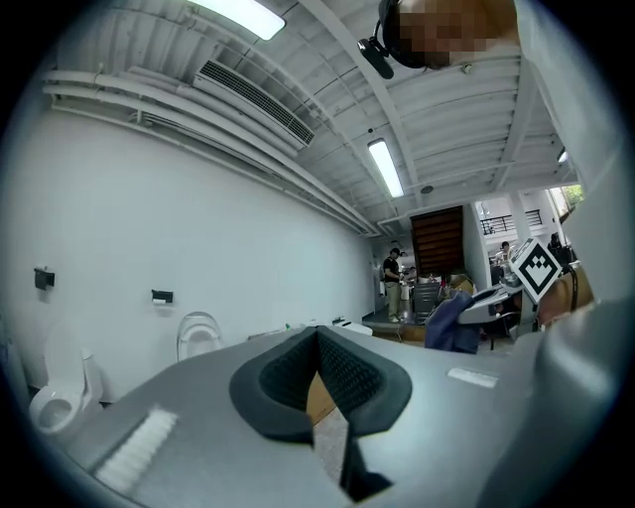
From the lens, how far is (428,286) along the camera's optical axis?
2.498 m

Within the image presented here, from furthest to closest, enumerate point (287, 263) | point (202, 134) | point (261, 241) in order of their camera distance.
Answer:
point (287, 263), point (261, 241), point (202, 134)

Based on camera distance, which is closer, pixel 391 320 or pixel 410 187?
pixel 410 187

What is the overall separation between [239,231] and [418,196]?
2888mm

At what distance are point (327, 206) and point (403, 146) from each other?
4.989 ft

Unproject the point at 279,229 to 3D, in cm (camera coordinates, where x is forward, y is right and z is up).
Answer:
(187.7, -46.3, 29.5)

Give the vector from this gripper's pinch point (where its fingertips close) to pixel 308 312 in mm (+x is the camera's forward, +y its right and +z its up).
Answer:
(1910, -111, -784)

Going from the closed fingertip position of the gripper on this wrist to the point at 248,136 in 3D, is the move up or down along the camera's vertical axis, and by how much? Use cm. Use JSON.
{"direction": "up", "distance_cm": 113.5}

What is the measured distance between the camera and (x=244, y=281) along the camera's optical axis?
56.48 inches

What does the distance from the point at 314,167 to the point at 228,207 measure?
4.351 ft

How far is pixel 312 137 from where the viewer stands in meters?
1.325

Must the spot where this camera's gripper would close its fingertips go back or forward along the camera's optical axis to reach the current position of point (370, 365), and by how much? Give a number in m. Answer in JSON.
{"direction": "back", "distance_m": 0.056}

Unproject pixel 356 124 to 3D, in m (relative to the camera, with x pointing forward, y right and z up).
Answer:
(1.322, 0.454, 1.414)

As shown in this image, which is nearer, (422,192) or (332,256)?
(422,192)

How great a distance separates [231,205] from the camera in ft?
4.686

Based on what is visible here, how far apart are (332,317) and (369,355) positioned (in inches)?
102.53

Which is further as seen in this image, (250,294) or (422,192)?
(422,192)

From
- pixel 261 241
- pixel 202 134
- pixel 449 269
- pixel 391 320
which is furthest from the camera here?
pixel 449 269

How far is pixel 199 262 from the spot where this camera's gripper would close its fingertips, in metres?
1.451

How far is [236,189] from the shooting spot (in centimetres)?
148.8

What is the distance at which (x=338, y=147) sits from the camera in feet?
5.381

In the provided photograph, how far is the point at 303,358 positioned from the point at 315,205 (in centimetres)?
237.2

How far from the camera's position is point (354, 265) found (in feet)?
10.786

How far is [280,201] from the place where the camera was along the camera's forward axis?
1950mm

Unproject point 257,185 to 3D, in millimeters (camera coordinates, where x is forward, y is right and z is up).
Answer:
(1702, -719, 841)

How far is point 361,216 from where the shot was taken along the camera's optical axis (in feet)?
9.195

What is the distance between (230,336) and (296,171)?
1.897 meters
